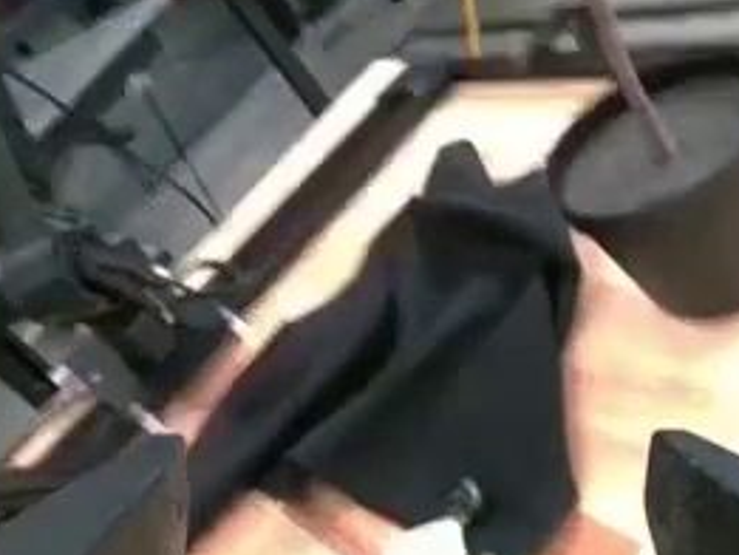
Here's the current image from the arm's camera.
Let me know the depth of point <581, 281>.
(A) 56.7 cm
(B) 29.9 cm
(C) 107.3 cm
A
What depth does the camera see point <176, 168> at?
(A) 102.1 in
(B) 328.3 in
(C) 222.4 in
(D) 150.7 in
D
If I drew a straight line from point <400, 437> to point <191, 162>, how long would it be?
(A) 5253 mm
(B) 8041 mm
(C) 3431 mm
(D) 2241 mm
C
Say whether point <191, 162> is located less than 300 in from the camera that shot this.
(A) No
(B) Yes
B
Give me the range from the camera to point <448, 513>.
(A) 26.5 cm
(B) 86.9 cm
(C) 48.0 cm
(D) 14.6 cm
C
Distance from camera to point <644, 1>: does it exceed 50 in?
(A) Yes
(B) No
A
